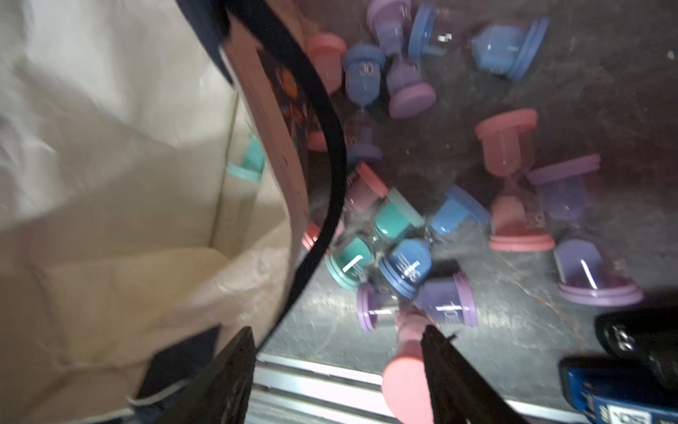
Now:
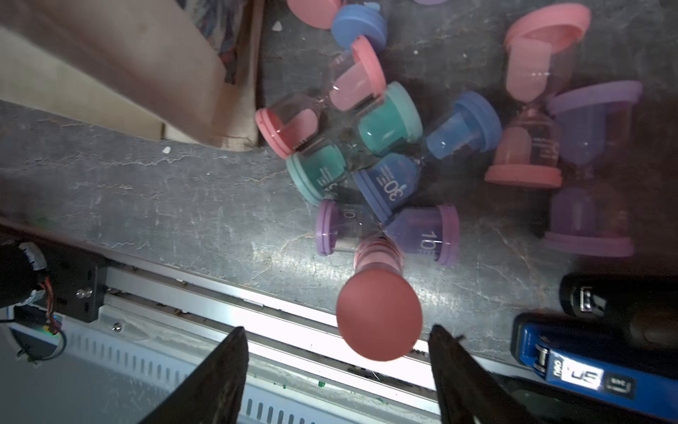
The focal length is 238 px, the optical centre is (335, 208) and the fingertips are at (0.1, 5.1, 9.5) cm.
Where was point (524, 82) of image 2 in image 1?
[499, 167]
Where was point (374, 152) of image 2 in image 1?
[391, 240]
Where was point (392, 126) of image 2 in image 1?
[398, 220]
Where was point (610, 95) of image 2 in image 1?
[574, 169]
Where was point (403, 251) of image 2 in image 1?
[433, 319]
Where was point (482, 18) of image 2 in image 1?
[454, 115]
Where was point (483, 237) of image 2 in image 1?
[505, 291]
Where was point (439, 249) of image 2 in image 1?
[461, 315]
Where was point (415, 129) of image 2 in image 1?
[417, 220]
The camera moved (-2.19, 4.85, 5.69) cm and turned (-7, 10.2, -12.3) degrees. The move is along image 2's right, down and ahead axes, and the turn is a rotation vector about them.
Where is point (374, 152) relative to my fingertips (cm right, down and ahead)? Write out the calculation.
Same point in image 1: (391, 240)
Lens distortion: small, but non-square pixels can throw off triangulation
Estimated depth ≈ 18.9 cm
Right of the camera ≈ 3.1 cm
Down from the camera ≈ -4.1 cm
From the fingertips = (right, down, depth) - fingertips = (3.1, -4.1, 18.9) - (0.1, 5.1, 9.5) = (3.0, -9.2, 9.4) cm
Between the fingers? no
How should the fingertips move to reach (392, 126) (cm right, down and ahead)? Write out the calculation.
Same point in image 1: (398, 220)
Lens distortion: small, but non-square pixels can throw off triangulation
Estimated depth ≈ 17.2 cm
Right of the camera ≈ 4.2 cm
Down from the camera ≈ -5.6 cm
From the fingertips = (right, down, depth) - fingertips = (4.2, -5.6, 17.2) - (0.1, 5.1, 9.5) = (4.1, -10.7, 7.7) cm
Between the fingers? no
